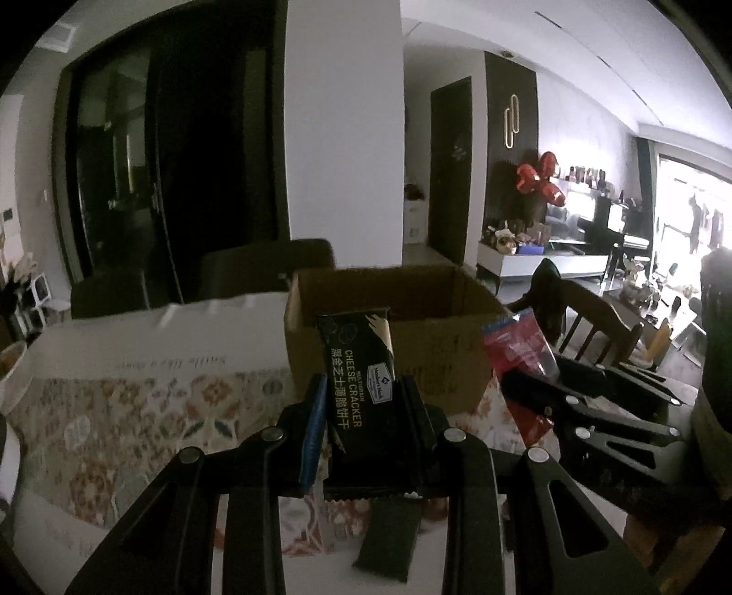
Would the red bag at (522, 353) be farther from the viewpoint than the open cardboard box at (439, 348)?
nope
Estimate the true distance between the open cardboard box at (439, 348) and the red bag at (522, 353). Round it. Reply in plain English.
Between the open cardboard box at (439, 348) and the red bag at (522, 353), the distance is 14 cm.
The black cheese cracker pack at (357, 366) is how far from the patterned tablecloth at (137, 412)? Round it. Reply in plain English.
The distance of the patterned tablecloth at (137, 412) from the black cheese cracker pack at (357, 366) is about 42 cm.
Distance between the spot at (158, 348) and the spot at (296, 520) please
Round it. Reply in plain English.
The straight-line distance between the spot at (158, 348) and the spot at (296, 520) is 45 cm.
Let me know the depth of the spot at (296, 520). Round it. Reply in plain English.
The spot at (296, 520) sits 22 cm from the camera.
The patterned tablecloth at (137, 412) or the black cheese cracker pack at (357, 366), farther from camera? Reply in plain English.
Of the patterned tablecloth at (137, 412) and the black cheese cracker pack at (357, 366), the one farther from the camera is the patterned tablecloth.
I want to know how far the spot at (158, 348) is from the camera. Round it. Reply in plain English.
The distance between the lens and the spot at (158, 348) is 46 cm.
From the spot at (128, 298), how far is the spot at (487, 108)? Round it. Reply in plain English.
From the spot at (128, 298) to the spot at (487, 108) it is 280 cm.
